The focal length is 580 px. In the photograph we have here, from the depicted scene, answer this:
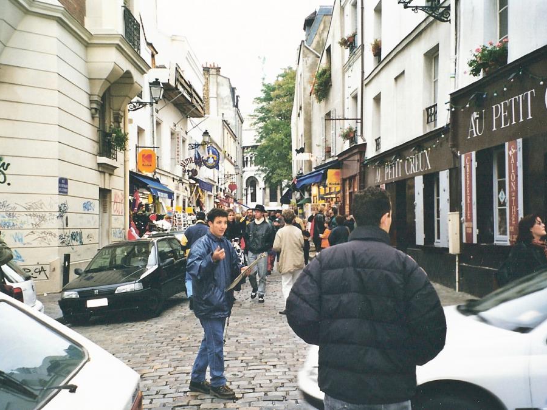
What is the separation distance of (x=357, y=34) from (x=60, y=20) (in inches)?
479

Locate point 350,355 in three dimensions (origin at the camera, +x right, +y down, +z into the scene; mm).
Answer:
(366, 714, 2756)

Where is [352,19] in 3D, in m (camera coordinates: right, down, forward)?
(3.16, -7.47, 23.29)

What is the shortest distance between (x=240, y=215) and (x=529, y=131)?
15.1 meters

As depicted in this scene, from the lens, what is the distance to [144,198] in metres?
23.5

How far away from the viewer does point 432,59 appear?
49.2ft

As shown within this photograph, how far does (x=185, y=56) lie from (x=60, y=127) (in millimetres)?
21876

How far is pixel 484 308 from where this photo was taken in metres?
4.67

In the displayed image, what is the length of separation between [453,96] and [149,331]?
789 centimetres

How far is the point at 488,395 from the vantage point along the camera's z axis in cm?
371

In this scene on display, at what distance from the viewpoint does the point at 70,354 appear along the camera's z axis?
302 centimetres

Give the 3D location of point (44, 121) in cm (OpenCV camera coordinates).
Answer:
(-548, -199, 1383)

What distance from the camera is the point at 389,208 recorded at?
10.00 ft

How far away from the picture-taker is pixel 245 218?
774 inches

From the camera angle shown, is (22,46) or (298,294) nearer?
(298,294)

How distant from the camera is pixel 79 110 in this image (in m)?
15.5

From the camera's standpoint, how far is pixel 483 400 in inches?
147

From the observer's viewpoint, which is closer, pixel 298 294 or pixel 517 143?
pixel 298 294

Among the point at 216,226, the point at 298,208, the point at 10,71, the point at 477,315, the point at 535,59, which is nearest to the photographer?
the point at 477,315

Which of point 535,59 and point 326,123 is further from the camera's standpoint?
point 326,123

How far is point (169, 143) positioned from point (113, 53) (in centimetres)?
1307

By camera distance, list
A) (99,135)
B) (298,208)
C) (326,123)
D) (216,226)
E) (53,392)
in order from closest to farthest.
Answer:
(53,392) → (216,226) → (99,135) → (326,123) → (298,208)

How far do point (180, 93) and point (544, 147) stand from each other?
70.3 ft
